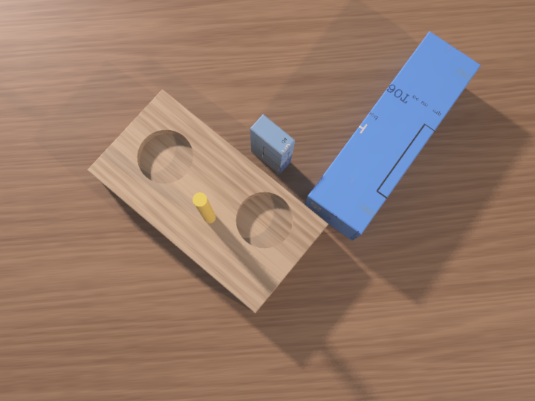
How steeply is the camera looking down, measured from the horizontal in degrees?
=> 79
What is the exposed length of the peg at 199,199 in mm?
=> 68
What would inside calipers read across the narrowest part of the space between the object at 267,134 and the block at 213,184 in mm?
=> 12
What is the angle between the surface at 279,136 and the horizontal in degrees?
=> 0
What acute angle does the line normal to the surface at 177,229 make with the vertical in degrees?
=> 0
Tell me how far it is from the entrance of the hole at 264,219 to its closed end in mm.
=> 9
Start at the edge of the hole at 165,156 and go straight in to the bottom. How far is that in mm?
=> 9
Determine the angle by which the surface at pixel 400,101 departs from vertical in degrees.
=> 90
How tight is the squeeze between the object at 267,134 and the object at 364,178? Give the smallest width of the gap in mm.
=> 30
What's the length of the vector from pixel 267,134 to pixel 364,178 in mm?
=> 78
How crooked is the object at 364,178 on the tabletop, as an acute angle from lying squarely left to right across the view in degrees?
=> 54
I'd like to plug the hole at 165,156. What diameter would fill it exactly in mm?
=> 42
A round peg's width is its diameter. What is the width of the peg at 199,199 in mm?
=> 9
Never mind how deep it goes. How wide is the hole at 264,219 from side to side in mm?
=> 42
